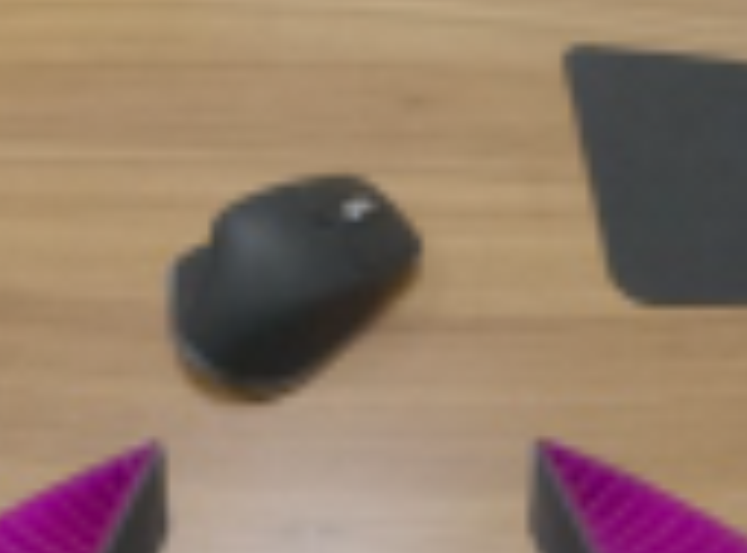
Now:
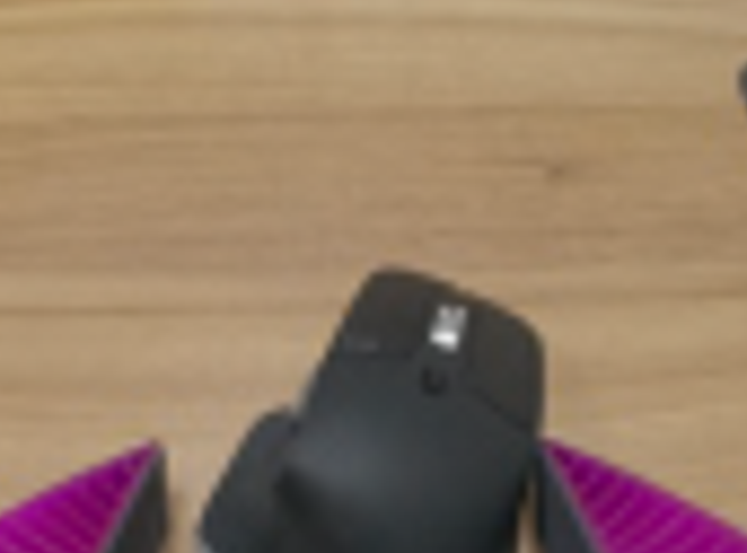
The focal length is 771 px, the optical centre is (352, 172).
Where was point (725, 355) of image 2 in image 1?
[505, 210]
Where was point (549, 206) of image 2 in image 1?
[403, 121]
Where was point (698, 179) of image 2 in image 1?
[512, 113]
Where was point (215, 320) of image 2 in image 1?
[184, 170]
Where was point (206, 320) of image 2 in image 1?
[179, 170]
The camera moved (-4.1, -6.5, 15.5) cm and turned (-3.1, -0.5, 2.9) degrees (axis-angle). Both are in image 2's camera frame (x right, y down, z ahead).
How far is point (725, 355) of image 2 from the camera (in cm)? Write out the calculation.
Same point in image 1: (505, 210)
Lens distortion: too large to triangulate
Depth ≈ 22.6 cm
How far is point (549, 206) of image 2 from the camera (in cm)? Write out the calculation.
Same point in image 1: (403, 121)
Lens distortion: small
Without the rotation = (403, 121) rotated by (3.1, 0.5, -2.9) degrees = (406, 76)
Shift in x = 406 - 549 = -143 px
Pixels from centre = 406 - 352 = 54 px
Depth = (focal length · move right - pixels from centre · move ahead) / shift = (771 · (-4.1) - 54 · 15.5) / (-143) = (-3161.1 - 837) / (-143) = -3998.1 / (-143) = 28.0 cm
